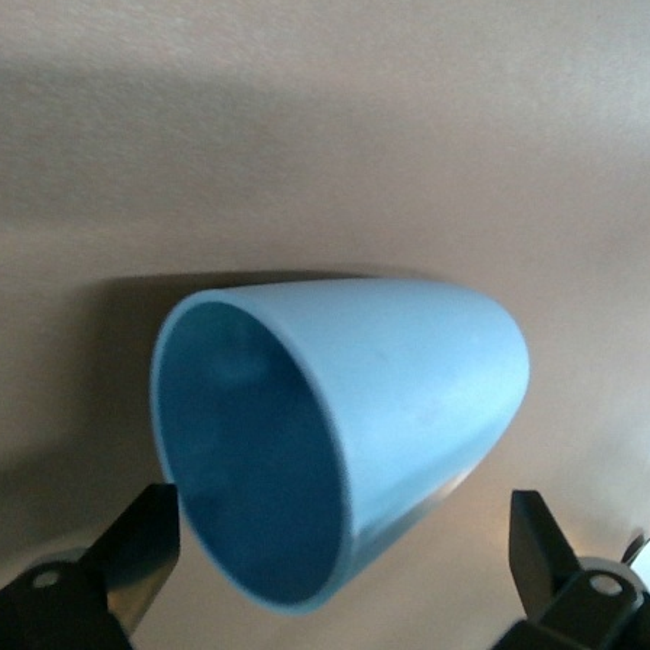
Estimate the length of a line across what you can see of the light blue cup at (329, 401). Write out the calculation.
Physical size: about 7.6 cm
Endpoints: (228, 288), (426, 510)
Size in pixels = sqrt((426 - 228)^2 + (510 - 288)^2) = 297 px
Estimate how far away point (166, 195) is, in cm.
14.1
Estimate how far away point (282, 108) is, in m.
0.15
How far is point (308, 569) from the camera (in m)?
0.15
